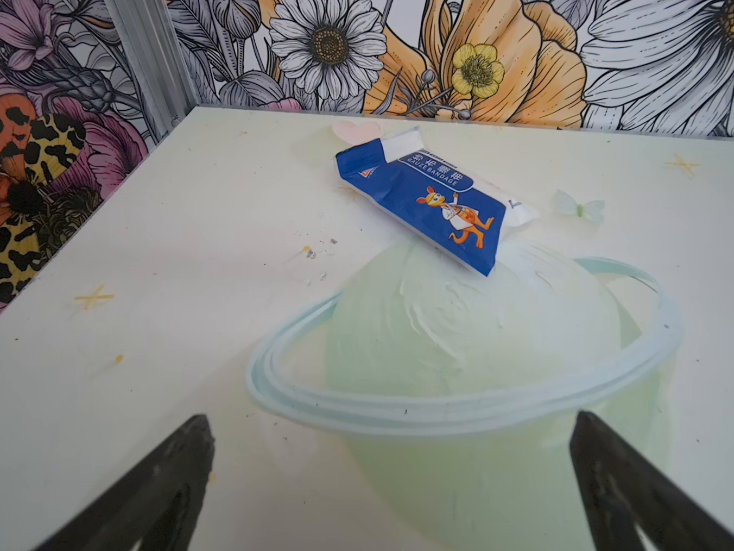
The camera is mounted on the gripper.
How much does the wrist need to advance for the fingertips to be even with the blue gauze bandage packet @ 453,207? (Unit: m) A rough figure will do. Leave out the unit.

0.18

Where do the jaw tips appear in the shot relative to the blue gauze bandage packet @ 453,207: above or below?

Below

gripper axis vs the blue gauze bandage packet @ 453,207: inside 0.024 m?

No

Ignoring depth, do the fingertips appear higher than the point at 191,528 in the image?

Yes

